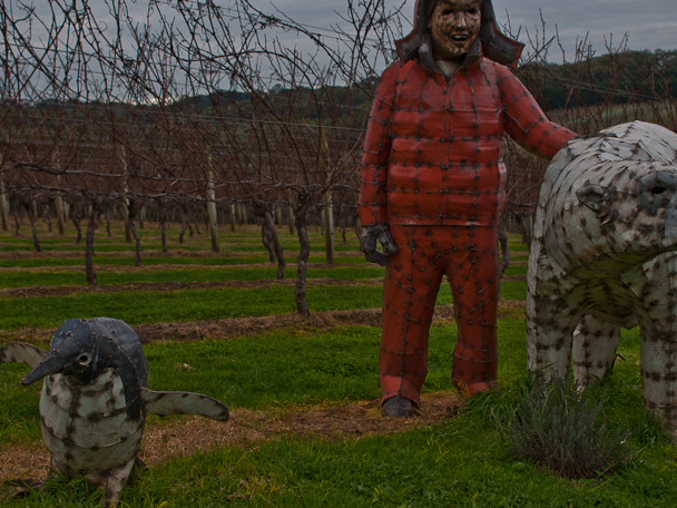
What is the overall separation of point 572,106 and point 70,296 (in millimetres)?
9148

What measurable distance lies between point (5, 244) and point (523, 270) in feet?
52.3

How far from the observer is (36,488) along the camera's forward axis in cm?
302

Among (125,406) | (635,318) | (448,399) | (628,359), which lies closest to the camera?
(125,406)

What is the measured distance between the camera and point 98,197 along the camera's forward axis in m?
13.8

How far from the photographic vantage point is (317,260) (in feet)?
63.8

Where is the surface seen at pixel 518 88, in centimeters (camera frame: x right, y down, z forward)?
(114, -105, 408)

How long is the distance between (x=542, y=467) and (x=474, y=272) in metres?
1.24

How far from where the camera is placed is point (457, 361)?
4.26 m

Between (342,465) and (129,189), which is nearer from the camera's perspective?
(342,465)

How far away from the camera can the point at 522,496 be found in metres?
2.91

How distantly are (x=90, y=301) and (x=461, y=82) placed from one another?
8.41 m

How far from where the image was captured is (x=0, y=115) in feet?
27.2

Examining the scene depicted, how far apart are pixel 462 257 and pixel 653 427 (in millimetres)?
1414

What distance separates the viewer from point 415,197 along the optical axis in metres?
3.99

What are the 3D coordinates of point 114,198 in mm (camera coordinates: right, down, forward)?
(-4101, -1021, 12392)

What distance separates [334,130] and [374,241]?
5.89m

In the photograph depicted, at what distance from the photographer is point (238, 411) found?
14.8 feet

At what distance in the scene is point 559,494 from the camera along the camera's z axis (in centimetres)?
291

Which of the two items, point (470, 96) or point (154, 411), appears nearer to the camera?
point (154, 411)

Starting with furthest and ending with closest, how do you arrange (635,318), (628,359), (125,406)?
1. (628,359)
2. (635,318)
3. (125,406)

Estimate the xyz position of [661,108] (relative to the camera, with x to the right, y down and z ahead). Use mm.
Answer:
(6600, -2964, 12942)

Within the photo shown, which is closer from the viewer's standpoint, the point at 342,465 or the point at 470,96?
the point at 342,465
